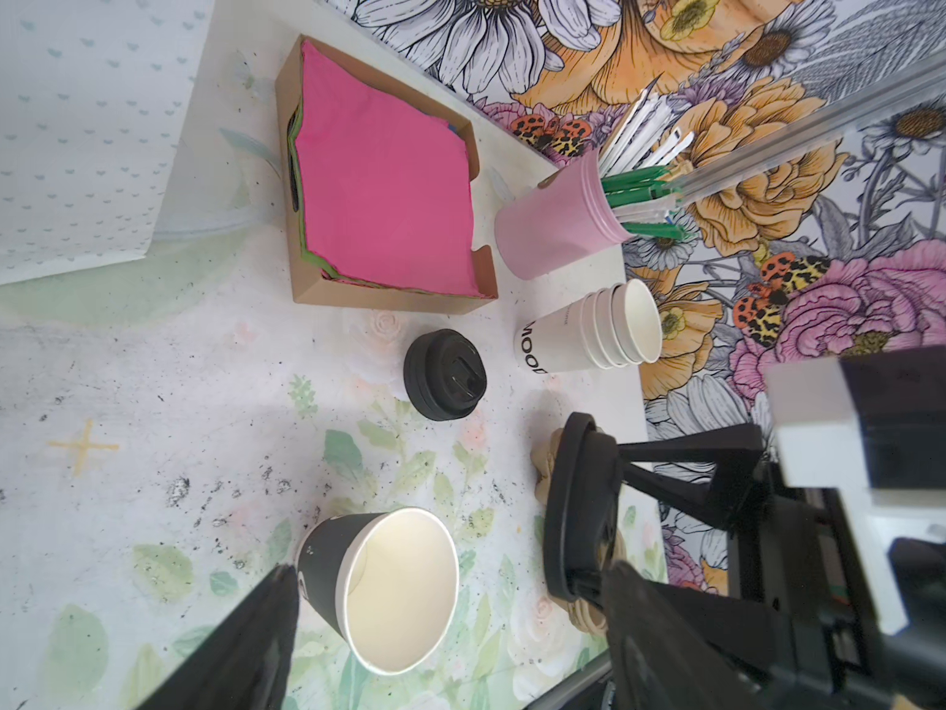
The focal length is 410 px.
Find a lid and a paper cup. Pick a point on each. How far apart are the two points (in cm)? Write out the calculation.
Lid: pixel (442, 363), depth ≈ 40.3 cm
Paper cup: pixel (634, 305), depth ≈ 44.0 cm
Offset across the image ≈ 21.3 cm
Depth offset = 44.0 - 40.3 = 3.7 cm
Total distance = √(offset across the image² + depth offset²) = √(21.3² + 3.7²) = 21.6 cm
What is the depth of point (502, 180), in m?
0.608
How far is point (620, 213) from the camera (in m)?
0.458
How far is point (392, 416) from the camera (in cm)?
40.3
